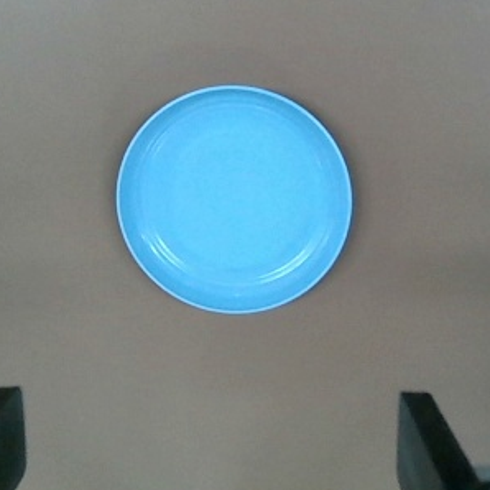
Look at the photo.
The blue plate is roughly 0.200 meters across.
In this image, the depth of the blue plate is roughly 0.556 meters.
